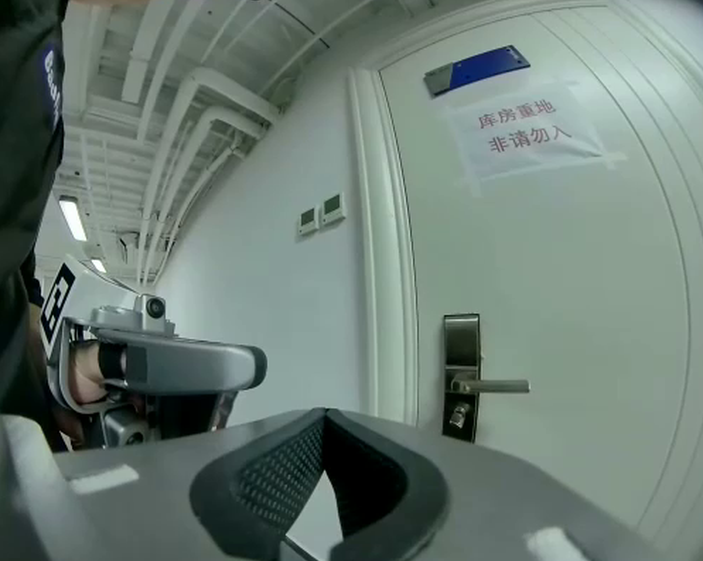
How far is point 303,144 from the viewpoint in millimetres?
816

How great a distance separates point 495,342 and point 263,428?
0.429m

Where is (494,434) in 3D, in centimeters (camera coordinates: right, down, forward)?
(29.1, 29.4, 31.9)

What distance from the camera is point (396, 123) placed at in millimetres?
559

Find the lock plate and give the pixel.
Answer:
[461, 378]

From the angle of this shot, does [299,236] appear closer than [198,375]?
No

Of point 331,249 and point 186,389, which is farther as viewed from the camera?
point 331,249

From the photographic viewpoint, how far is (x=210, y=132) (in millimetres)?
1011

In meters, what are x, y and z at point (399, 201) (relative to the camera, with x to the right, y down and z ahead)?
(0.120, -0.198, 0.523)

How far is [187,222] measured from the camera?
2061mm

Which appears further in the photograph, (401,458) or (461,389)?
(461,389)

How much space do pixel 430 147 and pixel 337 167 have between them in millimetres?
305

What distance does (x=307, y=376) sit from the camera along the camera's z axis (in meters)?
0.627

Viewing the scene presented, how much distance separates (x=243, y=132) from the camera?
1.041 m

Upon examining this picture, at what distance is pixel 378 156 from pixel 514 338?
54.7 cm

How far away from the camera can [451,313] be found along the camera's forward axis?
16.55 inches

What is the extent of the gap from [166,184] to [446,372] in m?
2.060

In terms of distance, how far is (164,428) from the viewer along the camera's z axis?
0.090 meters
